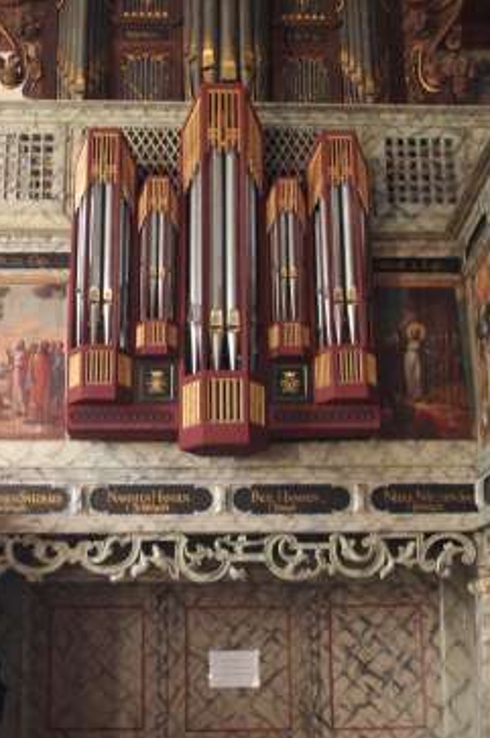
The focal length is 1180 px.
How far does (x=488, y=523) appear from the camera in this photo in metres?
8.87

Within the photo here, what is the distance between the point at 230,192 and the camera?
9221mm

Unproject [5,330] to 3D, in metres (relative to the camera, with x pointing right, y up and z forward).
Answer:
(-1.96, 0.32, 9.64)

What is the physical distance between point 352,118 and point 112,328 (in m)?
2.92

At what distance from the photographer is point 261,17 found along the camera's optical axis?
1074cm

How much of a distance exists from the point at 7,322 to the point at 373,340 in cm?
299

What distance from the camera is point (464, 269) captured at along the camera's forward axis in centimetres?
961

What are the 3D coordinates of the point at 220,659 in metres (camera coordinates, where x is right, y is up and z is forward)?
(-0.21, -2.57, 10.52)

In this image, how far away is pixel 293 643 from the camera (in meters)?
10.6

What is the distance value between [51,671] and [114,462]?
7.75 ft

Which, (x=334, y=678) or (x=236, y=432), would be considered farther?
(x=334, y=678)

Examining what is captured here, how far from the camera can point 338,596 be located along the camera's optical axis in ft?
34.8

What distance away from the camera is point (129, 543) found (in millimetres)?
9411

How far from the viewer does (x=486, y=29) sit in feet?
43.2

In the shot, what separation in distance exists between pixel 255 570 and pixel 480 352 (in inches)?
111

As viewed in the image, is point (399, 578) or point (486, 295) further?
point (399, 578)

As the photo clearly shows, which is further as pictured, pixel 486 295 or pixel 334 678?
pixel 334 678

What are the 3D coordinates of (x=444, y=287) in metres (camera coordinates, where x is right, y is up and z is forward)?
(1.66, 0.68, 9.76)

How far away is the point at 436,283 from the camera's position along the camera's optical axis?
32.0 feet

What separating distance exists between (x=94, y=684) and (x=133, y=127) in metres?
4.89

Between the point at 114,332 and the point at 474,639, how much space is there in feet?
13.3
